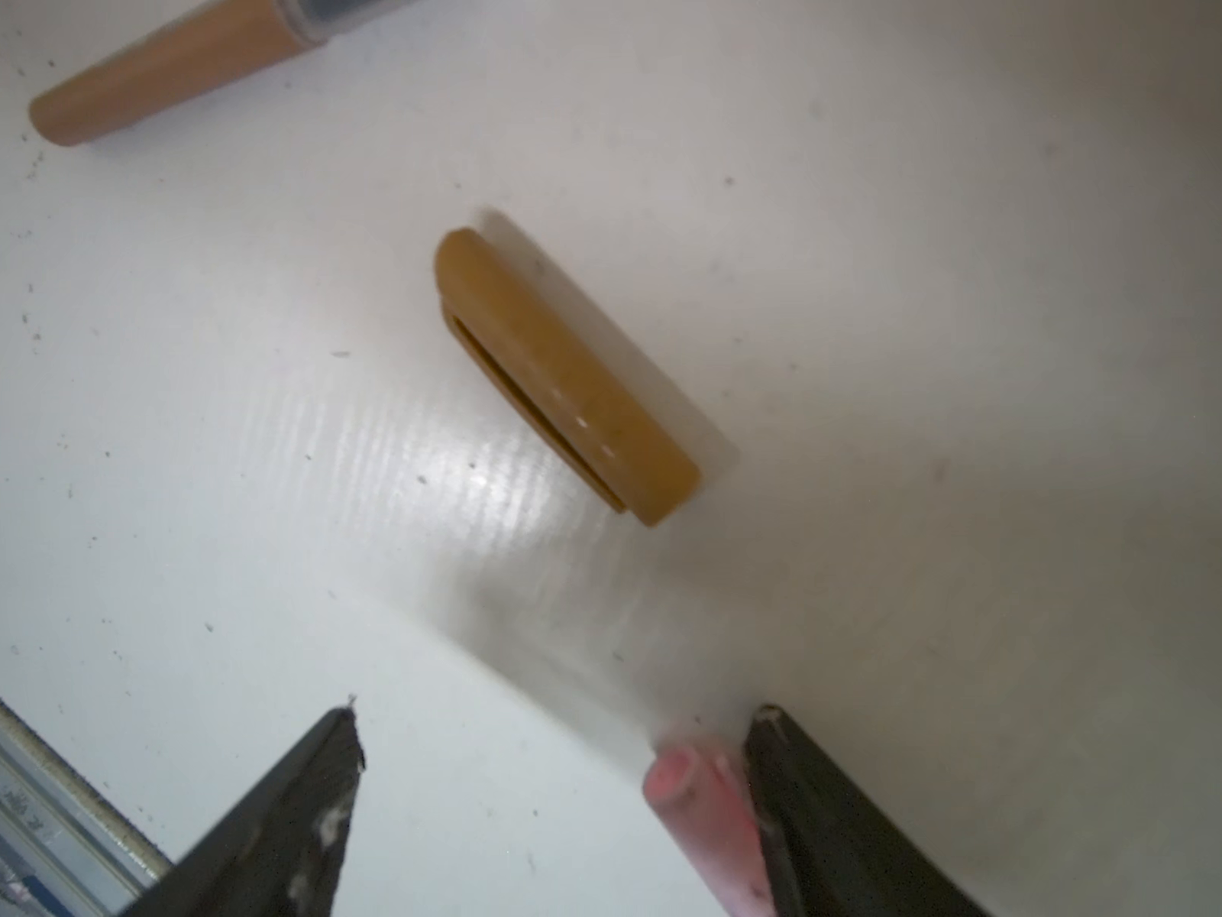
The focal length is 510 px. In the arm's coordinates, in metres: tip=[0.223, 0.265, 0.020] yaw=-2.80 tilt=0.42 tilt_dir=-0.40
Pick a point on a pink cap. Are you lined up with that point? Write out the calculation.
Pink cap: at (694, 801)
Going straight down, the gripper lands at: (573, 689)
Error right in the picture ~ 0.026 m
Error up in the picture ~ -0.010 m
Picture right, in the arm's axes = (cos(yaw), sin(yaw)) = (cos(-2.80), sin(-2.80)) = (-0.942, -0.335)
Picture up, in the arm's axes = (-sin(yaw), cos(yaw)) = (0.335, -0.942)
Move = error right * picture right + error up * picture up = 0.026 * (-0.942, -0.335) + (-0.010) * (0.335, -0.942) = (-0.028, 0.001) m
Goal = tip + move = (0.223, 0.265) + (-0.028, 0.001) = (0.195, 0.266) m
Length of the move = sqrt((-0.028)**2 + 0.001**2) = 0.028 m
Lined up (within 0.02 m)? 0.028 >= 0.02, so no
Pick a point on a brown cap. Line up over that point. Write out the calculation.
Brown cap: at (564, 373)
Going straight down, the gripper lands at: (573, 689)
Error right in the picture ~ 0.000 m
Error up in the picture ~ 0.064 m
Picture right, in the arm's axes = (cos(yaw), sin(yaw)) = (cos(-2.80), sin(-2.80)) = (-0.942, -0.335)
Picture up, in the arm's axes = (-sin(yaw), cos(yaw)) = (0.335, -0.942)
Move = error right * picture right + error up * picture up = 0.000 * (-0.942, -0.335) + 0.064 * (0.335, -0.942) = (0.021, -0.060) m
Goal = tip + move = (0.223, 0.265) + (0.021, -0.060) = (0.244, 0.205) m
Length of the move = sqrt(0.021**2 + (-0.060)**2) = 0.064 m
Already lined up (within 0.02 m)? 0.064 >= 0.02, so no
